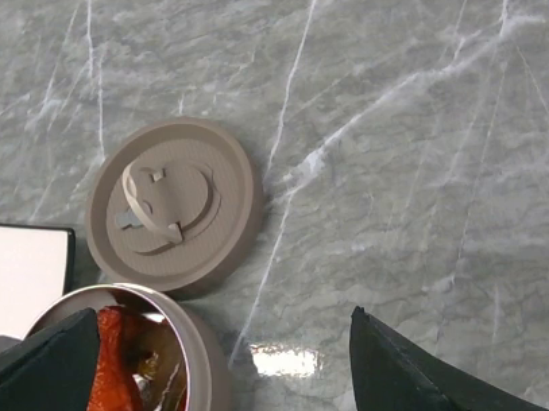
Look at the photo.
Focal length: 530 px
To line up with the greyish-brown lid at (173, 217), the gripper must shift left.
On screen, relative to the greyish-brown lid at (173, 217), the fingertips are lower.
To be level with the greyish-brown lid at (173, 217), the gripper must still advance 0.14 m.
